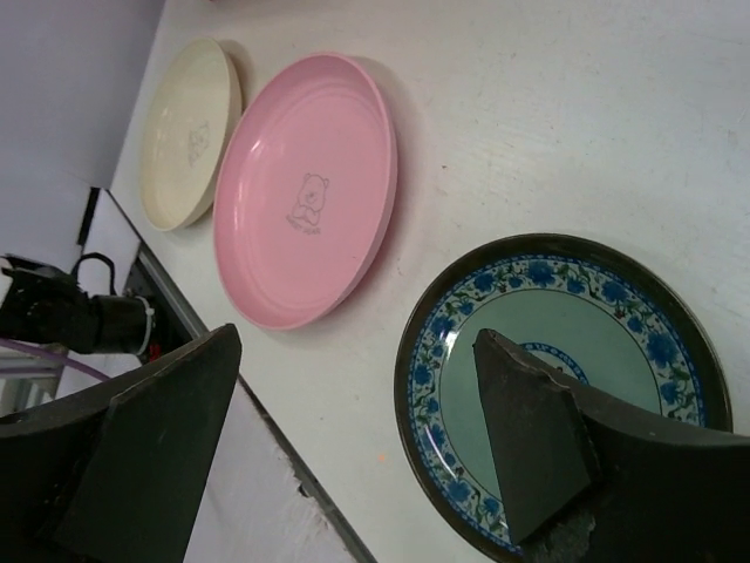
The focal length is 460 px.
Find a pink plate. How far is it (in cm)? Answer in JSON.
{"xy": [306, 188], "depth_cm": 35.3}
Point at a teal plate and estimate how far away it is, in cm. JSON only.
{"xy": [568, 298], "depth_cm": 21.1}
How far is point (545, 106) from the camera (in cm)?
23.3
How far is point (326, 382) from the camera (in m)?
0.321
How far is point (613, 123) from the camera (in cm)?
21.0
